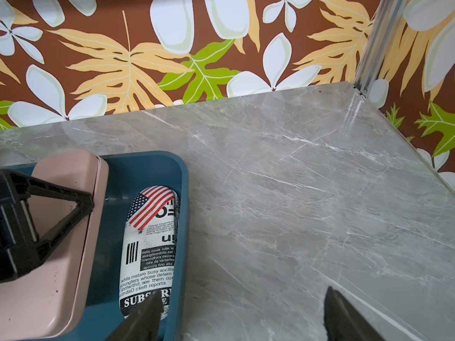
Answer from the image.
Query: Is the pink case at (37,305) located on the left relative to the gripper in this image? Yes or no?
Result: Yes.
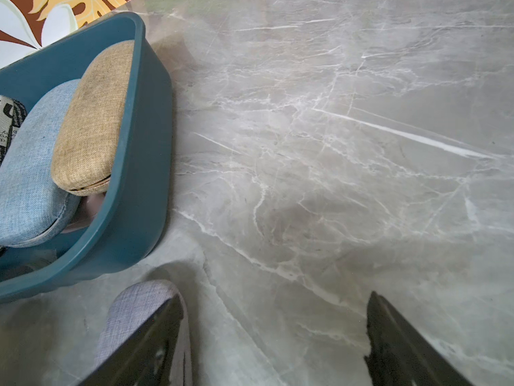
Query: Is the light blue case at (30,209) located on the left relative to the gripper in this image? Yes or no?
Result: Yes.
